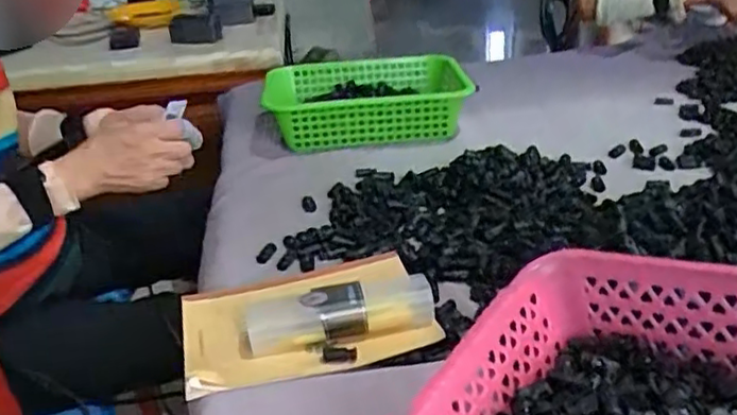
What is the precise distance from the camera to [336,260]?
0.713 metres

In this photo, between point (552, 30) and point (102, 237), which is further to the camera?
point (552, 30)

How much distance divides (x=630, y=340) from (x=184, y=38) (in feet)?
6.216

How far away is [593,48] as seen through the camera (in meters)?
1.369

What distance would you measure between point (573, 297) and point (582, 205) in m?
0.328

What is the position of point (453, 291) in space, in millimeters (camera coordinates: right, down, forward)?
(82, 80, 656)

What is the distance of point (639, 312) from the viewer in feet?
1.485

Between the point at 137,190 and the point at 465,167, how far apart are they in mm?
388

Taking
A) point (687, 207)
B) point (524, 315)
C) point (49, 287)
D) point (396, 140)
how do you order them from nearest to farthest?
1. point (524, 315)
2. point (687, 207)
3. point (49, 287)
4. point (396, 140)

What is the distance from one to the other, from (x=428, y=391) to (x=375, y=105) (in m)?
0.582

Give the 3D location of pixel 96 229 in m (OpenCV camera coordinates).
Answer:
(-0.322, 0.026, 0.817)

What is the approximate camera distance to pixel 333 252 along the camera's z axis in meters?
0.735

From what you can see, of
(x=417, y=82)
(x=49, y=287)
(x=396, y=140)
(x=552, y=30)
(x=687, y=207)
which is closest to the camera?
(x=687, y=207)

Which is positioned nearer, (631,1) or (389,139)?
(389,139)

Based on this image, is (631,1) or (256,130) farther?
(631,1)

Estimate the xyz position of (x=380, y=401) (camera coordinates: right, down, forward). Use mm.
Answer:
(9, 143, 507)

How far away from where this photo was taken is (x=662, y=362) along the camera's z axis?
43.3 cm

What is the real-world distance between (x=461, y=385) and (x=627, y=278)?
0.445ft

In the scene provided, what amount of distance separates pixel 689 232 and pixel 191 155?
56.2 centimetres

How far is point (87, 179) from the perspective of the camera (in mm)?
761

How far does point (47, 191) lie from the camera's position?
73.1cm

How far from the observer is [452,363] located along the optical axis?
1.385 ft

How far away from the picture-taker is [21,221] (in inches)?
28.08
